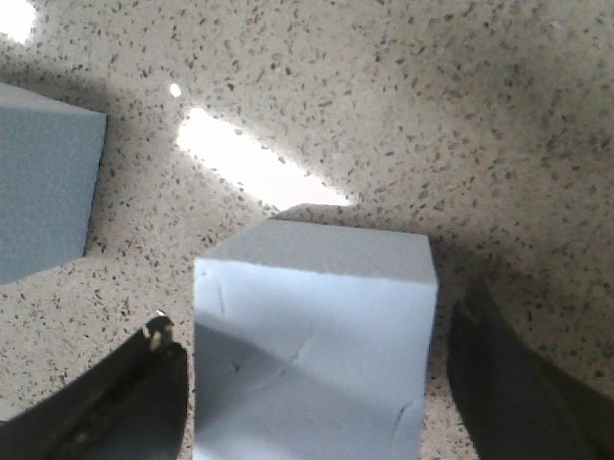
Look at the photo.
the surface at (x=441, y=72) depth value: 15.3 cm
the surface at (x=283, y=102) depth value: 16.5 cm
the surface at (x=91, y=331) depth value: 19.7 cm
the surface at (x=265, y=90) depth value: 16.6 cm
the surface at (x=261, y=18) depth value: 16.3 cm
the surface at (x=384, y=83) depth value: 15.7 cm
